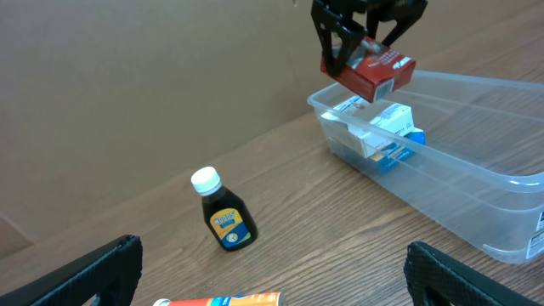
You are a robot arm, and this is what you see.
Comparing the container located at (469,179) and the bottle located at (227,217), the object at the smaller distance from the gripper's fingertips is the container.
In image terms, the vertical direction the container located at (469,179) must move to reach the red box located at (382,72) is up.
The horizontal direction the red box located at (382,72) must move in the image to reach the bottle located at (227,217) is left.
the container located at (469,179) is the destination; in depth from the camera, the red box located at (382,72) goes closer
